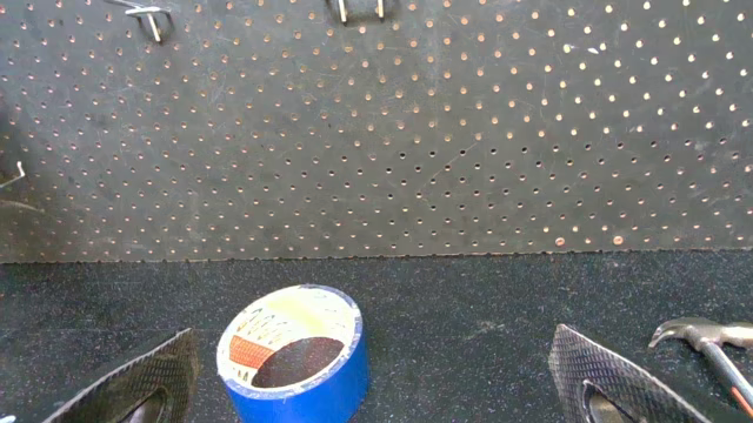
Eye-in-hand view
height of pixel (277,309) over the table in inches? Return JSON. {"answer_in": 1.7}
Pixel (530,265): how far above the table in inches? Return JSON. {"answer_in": 0.0}
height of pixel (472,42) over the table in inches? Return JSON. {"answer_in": 7.4}
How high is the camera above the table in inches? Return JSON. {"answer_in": 9.0}
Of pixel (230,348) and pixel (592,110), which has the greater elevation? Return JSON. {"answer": "pixel (592,110)"}
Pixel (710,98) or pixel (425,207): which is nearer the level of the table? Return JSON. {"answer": "pixel (425,207)"}
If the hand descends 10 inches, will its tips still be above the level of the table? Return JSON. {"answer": false}
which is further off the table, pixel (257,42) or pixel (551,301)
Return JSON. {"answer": "pixel (257,42)"}
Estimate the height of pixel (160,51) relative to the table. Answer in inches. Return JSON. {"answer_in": 8.0}
